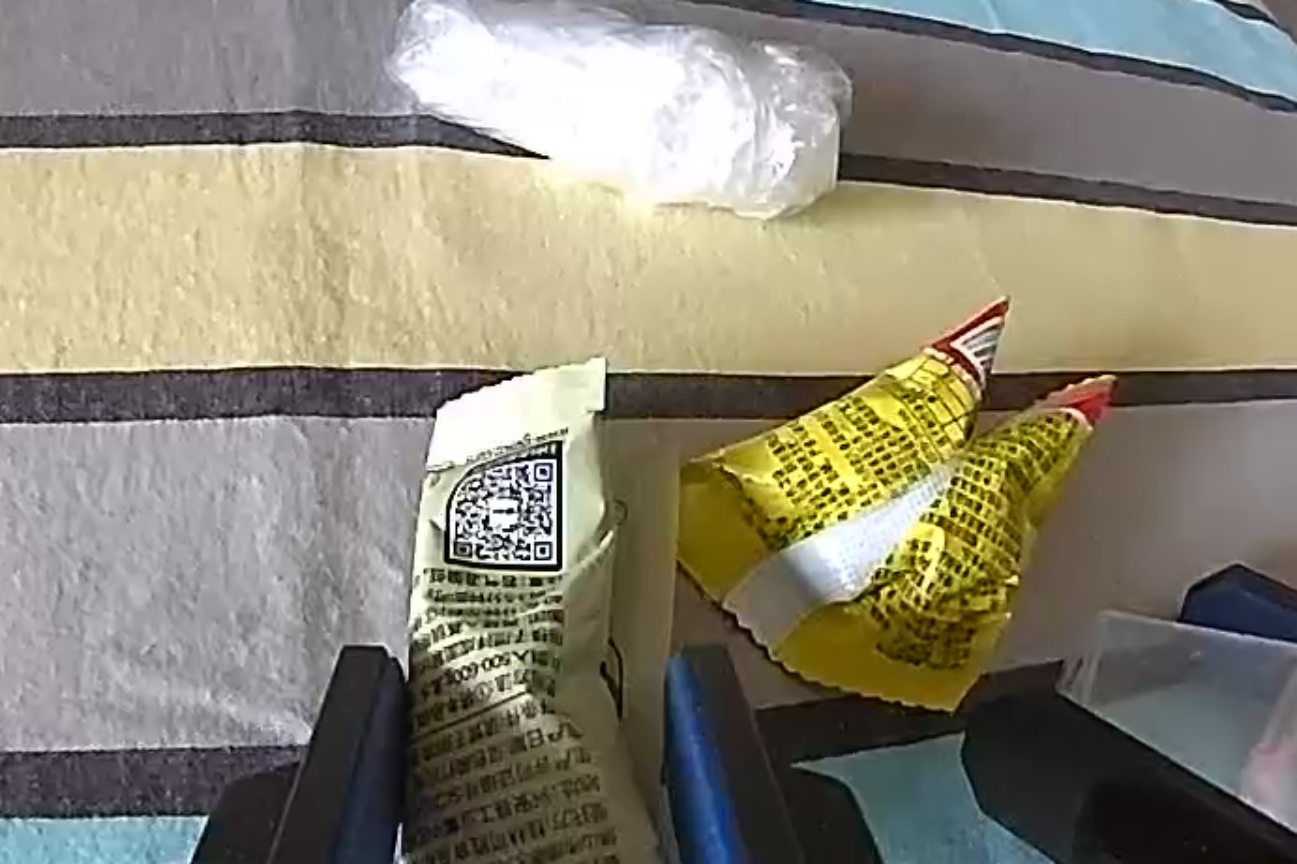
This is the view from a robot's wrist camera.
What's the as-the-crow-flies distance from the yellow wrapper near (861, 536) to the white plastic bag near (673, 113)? 7.4 cm
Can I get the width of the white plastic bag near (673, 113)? 2.6 cm
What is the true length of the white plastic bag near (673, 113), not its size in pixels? 7.4 cm
